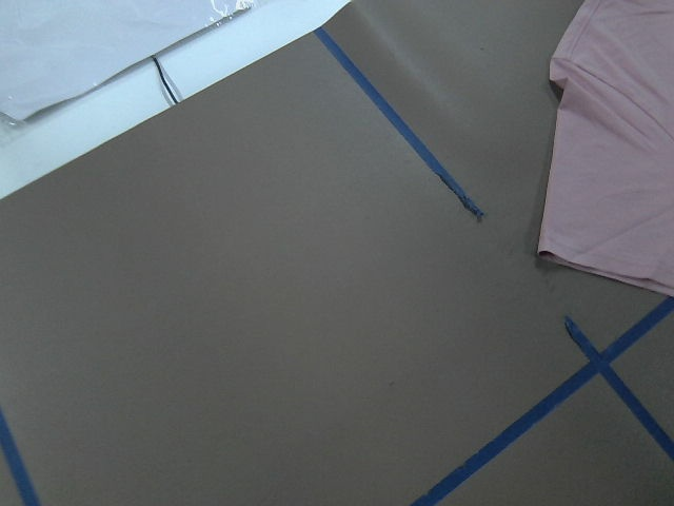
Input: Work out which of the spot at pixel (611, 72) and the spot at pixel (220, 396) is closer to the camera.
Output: the spot at pixel (220, 396)
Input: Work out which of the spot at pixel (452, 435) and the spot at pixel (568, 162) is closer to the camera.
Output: the spot at pixel (452, 435)
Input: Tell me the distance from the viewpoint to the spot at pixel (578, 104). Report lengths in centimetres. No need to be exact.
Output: 46 cm
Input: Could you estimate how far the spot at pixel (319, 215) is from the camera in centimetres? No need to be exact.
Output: 43 cm
